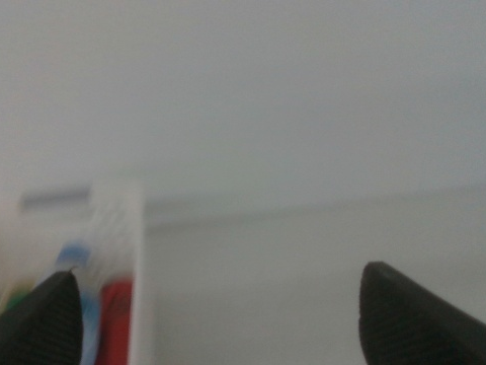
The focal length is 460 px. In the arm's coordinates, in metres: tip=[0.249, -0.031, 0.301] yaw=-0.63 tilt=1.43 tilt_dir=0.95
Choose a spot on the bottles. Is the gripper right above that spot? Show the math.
Bottles: at (89, 298)
Spot straight below the gripper: below the picture
Gap right in the picture ~ -0.142 m
Gap up in the picture ~ 0.259 m
Picture right, in the arm's axes = (cos(yaw), sin(yaw)) = (cos(-0.63), sin(-0.63)) = (0.808, -0.589)
Picture up, in the arm's axes = (-sin(yaw), cos(yaw)) = (0.589, 0.808)
Move = gap right * picture right + gap up * picture up = -0.142 * (0.808, -0.589) + 0.259 * (0.589, 0.808) = (0.038, 0.293) m
Target = tip + move = (0.249, -0.031) + (0.038, 0.293) = (0.287, 0.262) m
Distance to move = sqrt(0.038**2 + 0.293**2) = 0.295 m
Lined up (within 0.02 m)? 0.295 >= 0.02, so no
